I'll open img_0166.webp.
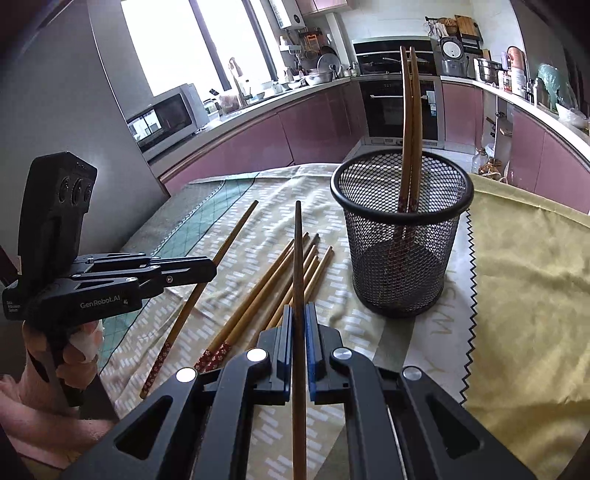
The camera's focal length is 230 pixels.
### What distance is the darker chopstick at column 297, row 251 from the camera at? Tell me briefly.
15.7 cm or so.

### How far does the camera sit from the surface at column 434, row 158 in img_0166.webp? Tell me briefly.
Approximately 12.9 cm.

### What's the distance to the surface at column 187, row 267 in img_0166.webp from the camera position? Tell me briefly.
Looks like 15.1 cm.

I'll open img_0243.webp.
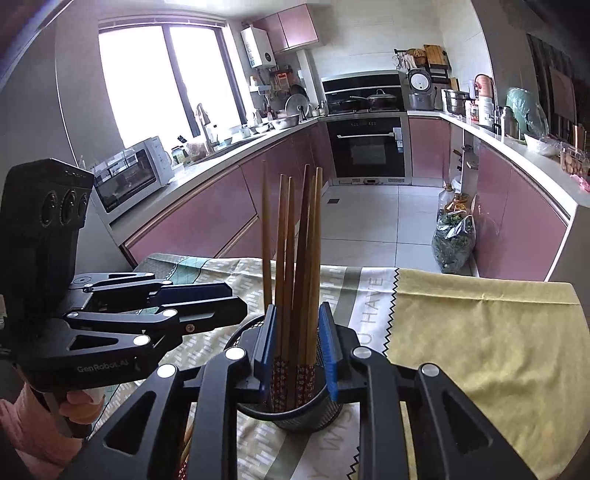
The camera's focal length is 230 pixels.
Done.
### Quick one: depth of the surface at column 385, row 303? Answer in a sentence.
It's roughly 26.7 cm from the lens.

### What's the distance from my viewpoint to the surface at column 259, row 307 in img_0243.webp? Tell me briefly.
Depth: 32.0 cm.

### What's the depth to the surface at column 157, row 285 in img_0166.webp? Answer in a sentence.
I'd estimate 12.7 cm.

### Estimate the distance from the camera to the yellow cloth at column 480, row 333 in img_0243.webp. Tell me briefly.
Roughly 19.1 cm.

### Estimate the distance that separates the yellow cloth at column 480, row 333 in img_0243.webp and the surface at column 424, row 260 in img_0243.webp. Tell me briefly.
Roughly 124.0 cm in a straight line.

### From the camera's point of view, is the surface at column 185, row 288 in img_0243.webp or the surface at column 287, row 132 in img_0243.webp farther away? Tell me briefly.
the surface at column 287, row 132 in img_0243.webp

